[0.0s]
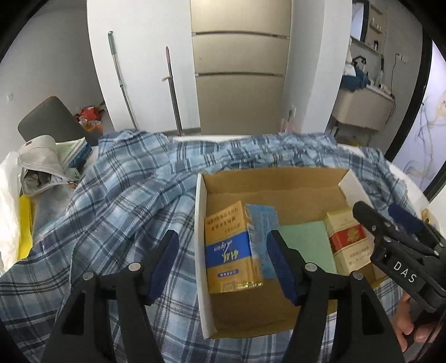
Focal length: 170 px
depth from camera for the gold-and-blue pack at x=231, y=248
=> 0.152 m
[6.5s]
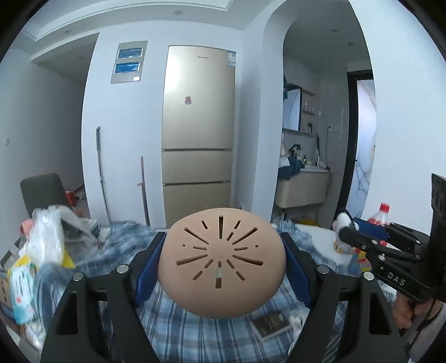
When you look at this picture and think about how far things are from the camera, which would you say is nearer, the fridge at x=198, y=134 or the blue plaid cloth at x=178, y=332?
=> the blue plaid cloth
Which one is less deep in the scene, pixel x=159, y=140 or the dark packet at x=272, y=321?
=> the dark packet at x=272, y=321
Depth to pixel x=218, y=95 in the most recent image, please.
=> 1.115 m
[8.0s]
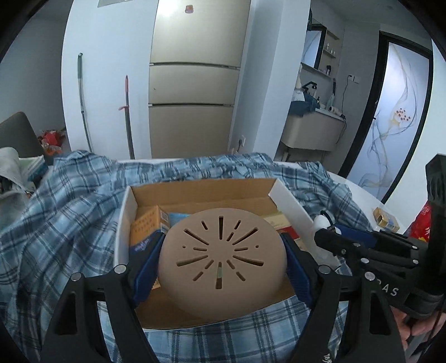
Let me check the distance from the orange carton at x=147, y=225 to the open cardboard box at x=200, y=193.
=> 0.103 m
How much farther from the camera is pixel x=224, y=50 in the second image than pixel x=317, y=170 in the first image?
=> 0.783 m
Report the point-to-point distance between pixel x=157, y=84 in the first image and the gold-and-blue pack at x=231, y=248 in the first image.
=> 1.505 m
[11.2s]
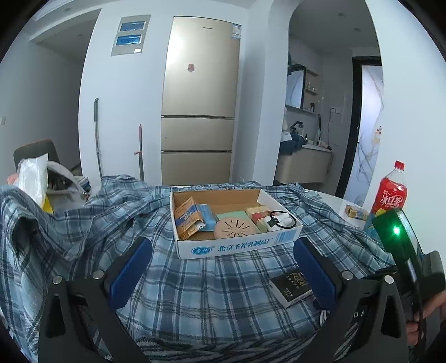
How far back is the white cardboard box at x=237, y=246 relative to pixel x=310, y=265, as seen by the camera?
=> 0.190 m
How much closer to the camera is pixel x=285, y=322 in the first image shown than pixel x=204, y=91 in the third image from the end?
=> 0.951 m
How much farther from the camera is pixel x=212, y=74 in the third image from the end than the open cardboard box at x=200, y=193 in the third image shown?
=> 0.793 m
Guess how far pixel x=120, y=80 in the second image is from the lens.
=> 1.226 m
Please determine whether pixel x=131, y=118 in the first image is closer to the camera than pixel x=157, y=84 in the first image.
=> no
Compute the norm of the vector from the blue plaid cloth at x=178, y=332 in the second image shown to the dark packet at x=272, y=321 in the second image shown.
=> 0.170 m
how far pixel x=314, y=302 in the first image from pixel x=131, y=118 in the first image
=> 1.768 m
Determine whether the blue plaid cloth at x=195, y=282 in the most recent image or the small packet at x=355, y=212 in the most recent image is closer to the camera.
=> the blue plaid cloth
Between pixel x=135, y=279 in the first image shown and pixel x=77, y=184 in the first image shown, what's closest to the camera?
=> pixel x=135, y=279 in the first image shown
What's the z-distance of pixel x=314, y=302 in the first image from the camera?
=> 0.050 m
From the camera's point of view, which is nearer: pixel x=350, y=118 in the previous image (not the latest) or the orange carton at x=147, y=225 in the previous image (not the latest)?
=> the orange carton at x=147, y=225 in the previous image (not the latest)
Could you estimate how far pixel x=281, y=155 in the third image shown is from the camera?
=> 1.948 m
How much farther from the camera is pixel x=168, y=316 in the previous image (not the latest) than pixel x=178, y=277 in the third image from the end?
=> 0.052 m
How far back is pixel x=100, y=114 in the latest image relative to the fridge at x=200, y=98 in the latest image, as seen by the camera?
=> 0.180 m
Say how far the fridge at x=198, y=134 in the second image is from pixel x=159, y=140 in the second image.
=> 0.592 m
